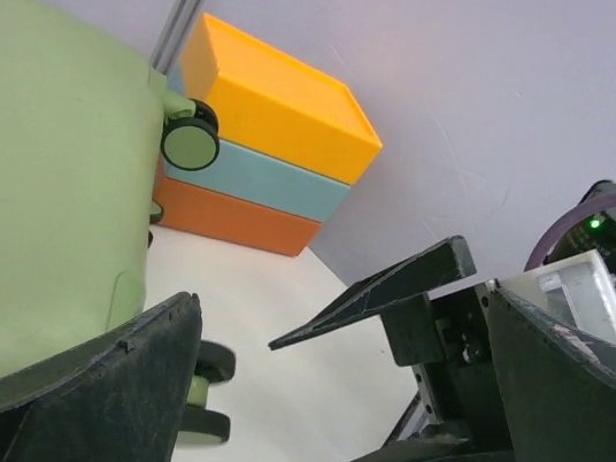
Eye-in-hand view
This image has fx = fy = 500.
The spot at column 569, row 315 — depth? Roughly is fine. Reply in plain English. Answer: From where the picture was taken, the spot at column 569, row 315 is about 191 mm away.
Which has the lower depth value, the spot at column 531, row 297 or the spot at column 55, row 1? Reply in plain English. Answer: From the camera's viewpoint, the closer of the spot at column 531, row 297 and the spot at column 55, row 1 is the spot at column 531, row 297.
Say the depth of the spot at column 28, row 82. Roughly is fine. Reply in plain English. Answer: Along the camera's viewing axis, the spot at column 28, row 82 is 322 mm out.
